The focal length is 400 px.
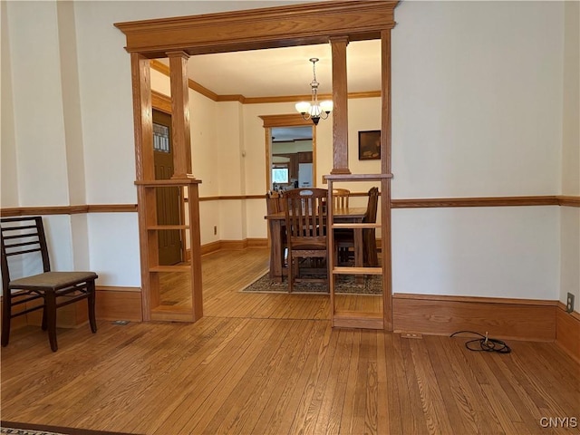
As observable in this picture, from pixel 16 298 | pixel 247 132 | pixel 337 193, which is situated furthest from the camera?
pixel 247 132

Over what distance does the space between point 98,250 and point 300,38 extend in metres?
2.17

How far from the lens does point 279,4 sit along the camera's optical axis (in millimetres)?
2654

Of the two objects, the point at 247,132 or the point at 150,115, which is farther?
the point at 247,132

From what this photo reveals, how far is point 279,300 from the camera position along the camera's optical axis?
3.49 metres

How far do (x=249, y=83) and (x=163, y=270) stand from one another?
3726 mm

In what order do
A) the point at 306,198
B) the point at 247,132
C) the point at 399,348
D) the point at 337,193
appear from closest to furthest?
the point at 399,348 < the point at 306,198 < the point at 337,193 < the point at 247,132

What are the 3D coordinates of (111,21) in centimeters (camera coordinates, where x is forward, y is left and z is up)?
(289, 130, 143)

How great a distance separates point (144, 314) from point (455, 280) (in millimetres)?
2232

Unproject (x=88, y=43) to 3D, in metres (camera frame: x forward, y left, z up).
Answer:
(2.94, 1.50, 1.29)

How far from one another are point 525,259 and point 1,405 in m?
2.92

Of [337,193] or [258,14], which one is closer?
[258,14]

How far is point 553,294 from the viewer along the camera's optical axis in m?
2.41

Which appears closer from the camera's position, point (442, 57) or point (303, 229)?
point (442, 57)

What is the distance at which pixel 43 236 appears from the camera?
2.81 m

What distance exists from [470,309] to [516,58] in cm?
156

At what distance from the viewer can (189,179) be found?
114 inches

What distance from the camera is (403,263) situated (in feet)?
8.60

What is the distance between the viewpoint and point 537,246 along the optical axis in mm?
2428

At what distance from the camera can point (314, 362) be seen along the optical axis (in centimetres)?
221

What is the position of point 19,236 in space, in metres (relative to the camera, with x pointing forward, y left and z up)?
(2.66, 1.82, -0.12)

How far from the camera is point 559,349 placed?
2295 millimetres

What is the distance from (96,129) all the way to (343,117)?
185 centimetres
